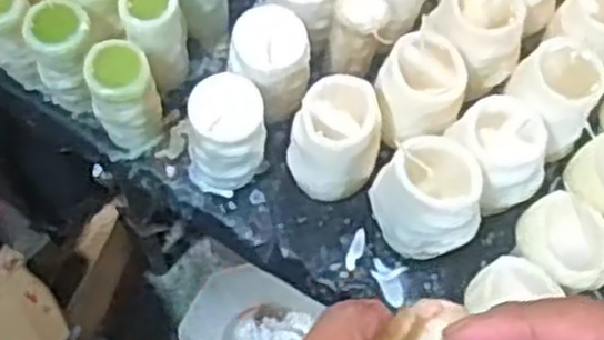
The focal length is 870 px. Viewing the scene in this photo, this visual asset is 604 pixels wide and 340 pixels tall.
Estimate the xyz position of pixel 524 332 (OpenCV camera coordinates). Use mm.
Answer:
(66, 49, 262)

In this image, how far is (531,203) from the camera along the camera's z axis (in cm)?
71.1

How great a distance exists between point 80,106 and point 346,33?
24.3 cm

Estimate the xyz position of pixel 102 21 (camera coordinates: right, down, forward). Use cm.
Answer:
(-16.5, -12.3, 72.1)

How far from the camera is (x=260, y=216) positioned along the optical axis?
74.3cm

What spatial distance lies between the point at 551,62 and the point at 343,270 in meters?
0.240

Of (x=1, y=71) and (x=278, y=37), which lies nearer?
(x=278, y=37)

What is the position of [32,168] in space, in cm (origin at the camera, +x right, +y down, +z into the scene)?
(-31.3, -0.2, 101.2)

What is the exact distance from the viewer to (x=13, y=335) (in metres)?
0.955

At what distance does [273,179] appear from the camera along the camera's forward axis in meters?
0.752

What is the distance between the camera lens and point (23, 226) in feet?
3.846

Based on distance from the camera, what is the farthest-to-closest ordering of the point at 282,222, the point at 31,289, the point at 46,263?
1. the point at 46,263
2. the point at 31,289
3. the point at 282,222

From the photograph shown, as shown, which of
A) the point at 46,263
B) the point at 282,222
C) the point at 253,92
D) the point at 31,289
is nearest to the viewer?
the point at 253,92

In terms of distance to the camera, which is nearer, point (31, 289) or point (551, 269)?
point (551, 269)

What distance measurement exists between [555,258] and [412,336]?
38.5 cm

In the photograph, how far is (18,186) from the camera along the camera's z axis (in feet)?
3.371

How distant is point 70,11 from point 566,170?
42.4 cm

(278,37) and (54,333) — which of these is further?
(54,333)

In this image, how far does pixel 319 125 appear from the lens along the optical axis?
665 millimetres

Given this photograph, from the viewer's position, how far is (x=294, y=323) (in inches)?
53.20

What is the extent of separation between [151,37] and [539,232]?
13.55 inches

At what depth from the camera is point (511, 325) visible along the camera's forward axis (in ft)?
0.864

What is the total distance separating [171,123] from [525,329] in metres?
0.544
